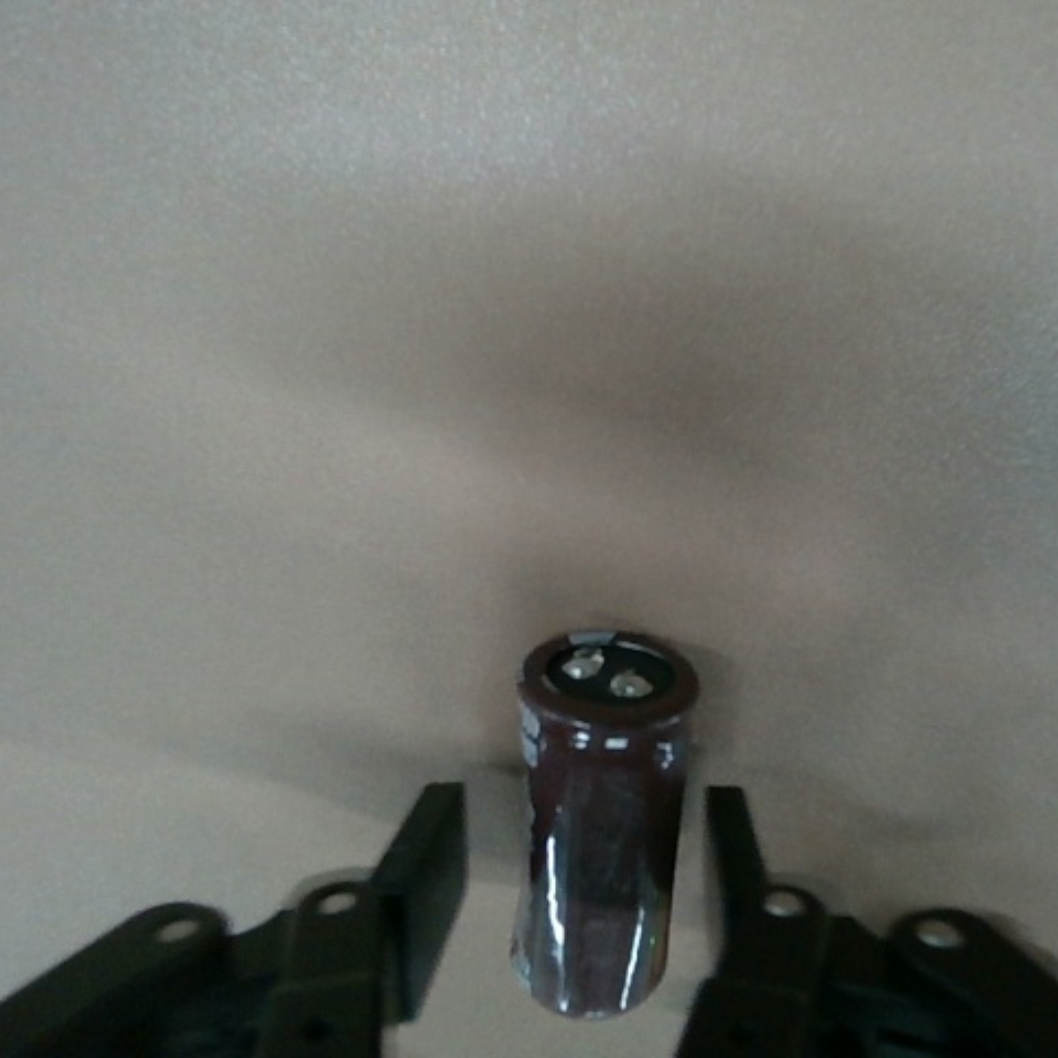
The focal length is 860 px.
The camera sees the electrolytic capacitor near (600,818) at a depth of 135 millimetres.
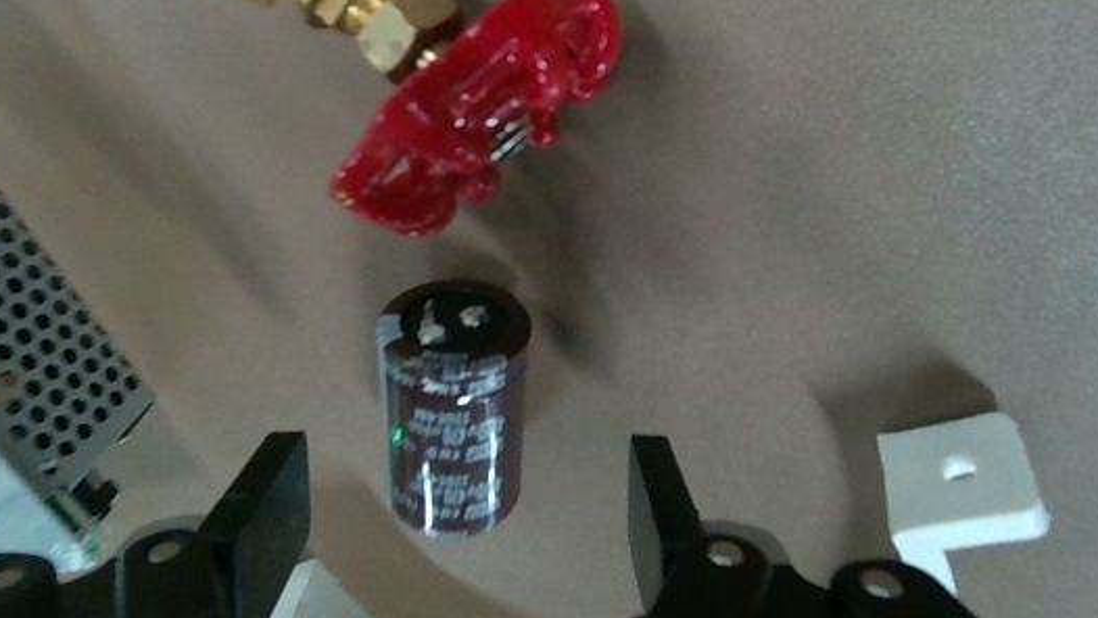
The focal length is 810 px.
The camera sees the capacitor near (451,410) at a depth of 150 millimetres.
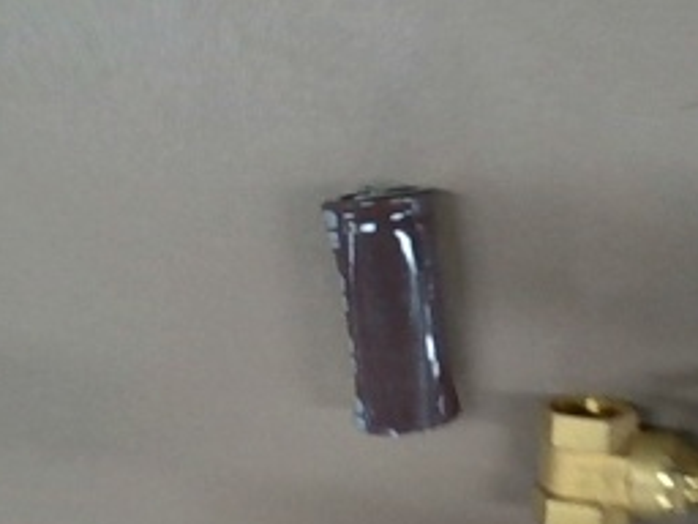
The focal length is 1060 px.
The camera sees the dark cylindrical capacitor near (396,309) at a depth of 272 millimetres.
